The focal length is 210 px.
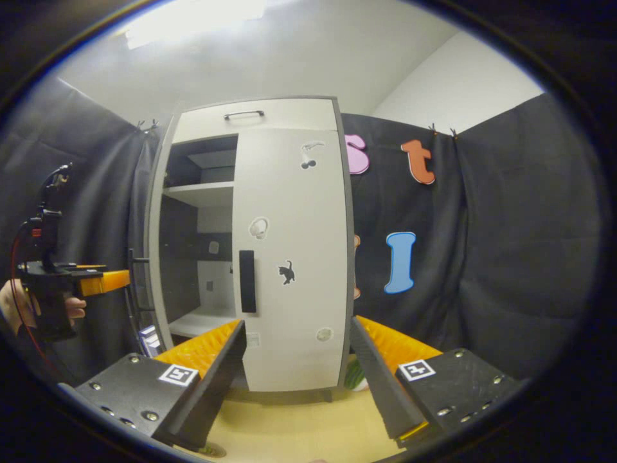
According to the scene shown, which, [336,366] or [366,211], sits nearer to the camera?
[336,366]

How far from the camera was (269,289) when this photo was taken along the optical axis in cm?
42.7

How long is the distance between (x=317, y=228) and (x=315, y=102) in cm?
44.4

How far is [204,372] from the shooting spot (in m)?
0.068

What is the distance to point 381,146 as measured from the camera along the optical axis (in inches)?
35.68

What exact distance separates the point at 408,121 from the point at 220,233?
6.292 feet

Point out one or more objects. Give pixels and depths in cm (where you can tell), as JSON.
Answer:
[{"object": "light wooden tabletop", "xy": [293, 424]}, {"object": "black handle", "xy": [247, 281], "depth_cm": 40.8}, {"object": "white cabinet", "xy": [267, 116], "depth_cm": 49.6}]

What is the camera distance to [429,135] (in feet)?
3.152

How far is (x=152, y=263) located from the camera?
15.38 inches

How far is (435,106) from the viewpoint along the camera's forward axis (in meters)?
1.124

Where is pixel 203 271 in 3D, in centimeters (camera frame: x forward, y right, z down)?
(72.5, -41.5, 17.7)

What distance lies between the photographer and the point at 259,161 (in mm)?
454

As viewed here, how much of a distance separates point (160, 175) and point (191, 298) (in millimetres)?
500

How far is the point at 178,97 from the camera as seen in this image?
1.461 meters

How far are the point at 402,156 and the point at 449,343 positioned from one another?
49.07 inches

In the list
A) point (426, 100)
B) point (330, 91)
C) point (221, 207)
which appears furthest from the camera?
point (330, 91)

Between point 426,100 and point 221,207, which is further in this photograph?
point 426,100

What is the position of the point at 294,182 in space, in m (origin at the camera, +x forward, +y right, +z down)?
(0.457, -0.030, -0.127)
